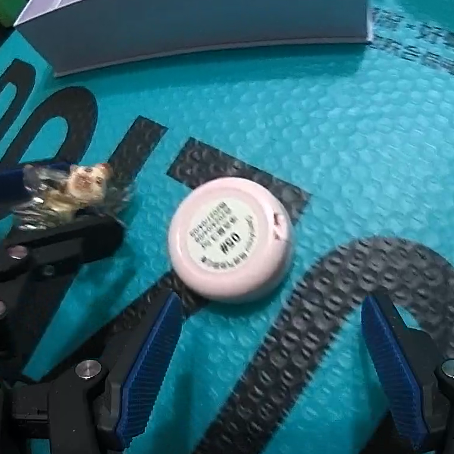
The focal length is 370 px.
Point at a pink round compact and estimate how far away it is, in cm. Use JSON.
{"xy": [230, 240], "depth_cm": 13.5}
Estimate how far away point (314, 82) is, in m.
0.178
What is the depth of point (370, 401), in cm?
12.2
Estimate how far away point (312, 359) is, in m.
0.133
